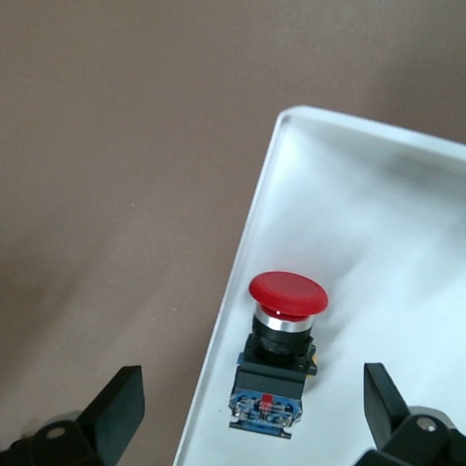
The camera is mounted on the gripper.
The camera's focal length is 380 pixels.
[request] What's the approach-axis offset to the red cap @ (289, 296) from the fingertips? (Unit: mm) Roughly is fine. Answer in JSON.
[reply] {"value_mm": 17}
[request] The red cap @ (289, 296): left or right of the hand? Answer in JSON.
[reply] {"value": "right"}
